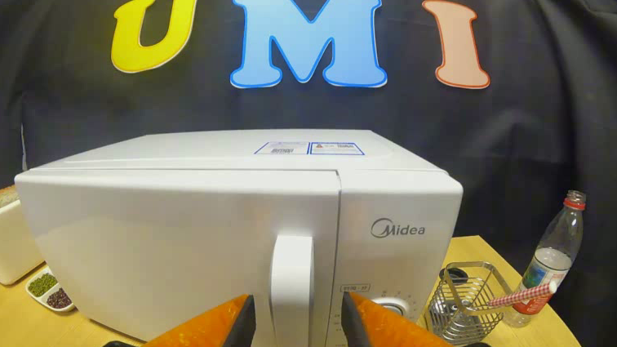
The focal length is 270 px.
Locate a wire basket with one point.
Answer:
(468, 300)

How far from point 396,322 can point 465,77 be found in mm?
636

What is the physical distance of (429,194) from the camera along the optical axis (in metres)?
0.124

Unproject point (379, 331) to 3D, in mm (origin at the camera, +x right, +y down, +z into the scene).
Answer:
(31, 78, 93)

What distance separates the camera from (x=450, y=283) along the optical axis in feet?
0.771

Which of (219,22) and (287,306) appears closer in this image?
(287,306)

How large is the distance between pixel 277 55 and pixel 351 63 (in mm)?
164

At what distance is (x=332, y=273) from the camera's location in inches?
5.50

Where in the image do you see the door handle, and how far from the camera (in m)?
[292, 302], 0.113 m

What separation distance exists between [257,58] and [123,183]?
51.4 cm

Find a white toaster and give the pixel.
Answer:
(2, 242)

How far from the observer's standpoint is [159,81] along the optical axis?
1.821ft

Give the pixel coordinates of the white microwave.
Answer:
(232, 247)

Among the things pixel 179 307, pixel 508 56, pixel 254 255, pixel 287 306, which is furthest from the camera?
pixel 508 56

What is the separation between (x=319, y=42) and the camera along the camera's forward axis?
530mm

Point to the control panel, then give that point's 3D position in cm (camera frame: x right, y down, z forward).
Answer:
(398, 271), at (5.2, 6.4, 13.8)

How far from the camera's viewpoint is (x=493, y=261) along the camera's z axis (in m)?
0.365

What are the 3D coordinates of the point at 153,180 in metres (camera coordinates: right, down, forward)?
(-0.085, 0.003, 0.129)

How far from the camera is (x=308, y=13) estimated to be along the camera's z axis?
1.681ft

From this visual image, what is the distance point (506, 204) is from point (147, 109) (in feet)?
3.105

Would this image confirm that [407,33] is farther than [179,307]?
Yes

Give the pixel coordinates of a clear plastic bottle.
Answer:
(553, 259)

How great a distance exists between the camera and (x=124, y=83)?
548mm
